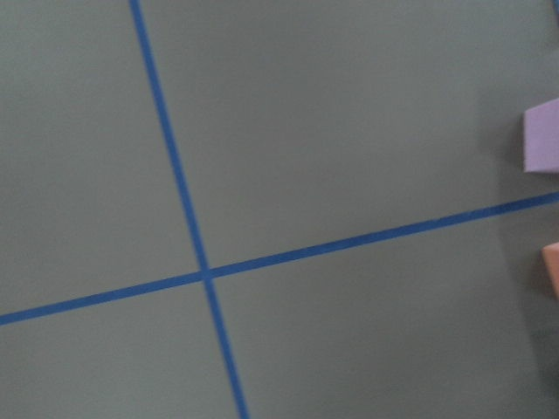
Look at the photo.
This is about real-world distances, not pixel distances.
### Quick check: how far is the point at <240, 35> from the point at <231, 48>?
1.6 cm

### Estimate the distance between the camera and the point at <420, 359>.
39.6 cm

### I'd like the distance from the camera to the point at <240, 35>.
39.5 cm

